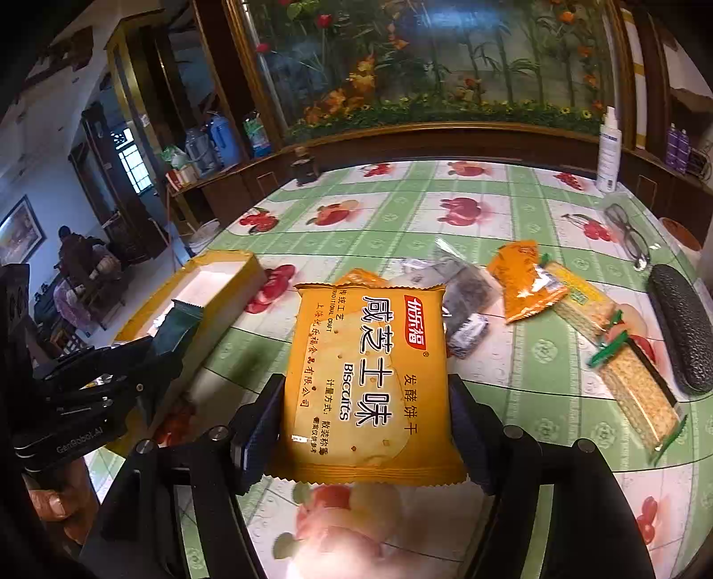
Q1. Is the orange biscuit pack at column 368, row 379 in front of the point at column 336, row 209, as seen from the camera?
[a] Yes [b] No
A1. a

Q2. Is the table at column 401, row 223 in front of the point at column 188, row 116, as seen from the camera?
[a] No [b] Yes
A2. b

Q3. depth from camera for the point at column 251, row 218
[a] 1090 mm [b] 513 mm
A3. b

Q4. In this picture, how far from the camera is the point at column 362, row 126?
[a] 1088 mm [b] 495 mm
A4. a

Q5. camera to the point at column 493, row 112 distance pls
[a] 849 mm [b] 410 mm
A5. a

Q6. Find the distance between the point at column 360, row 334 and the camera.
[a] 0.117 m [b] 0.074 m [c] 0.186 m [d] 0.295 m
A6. a

